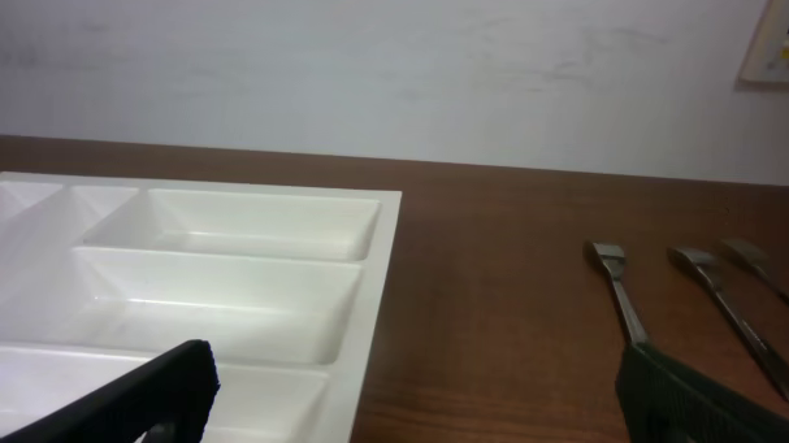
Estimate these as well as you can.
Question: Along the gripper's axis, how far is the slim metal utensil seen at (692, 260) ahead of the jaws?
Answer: Around 27.6 cm

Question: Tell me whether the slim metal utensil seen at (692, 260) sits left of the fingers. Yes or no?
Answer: No

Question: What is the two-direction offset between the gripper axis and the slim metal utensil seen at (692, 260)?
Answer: Right: 26.8 cm and down: 14.3 cm

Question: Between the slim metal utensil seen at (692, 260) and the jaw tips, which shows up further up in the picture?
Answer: The slim metal utensil seen at (692, 260)

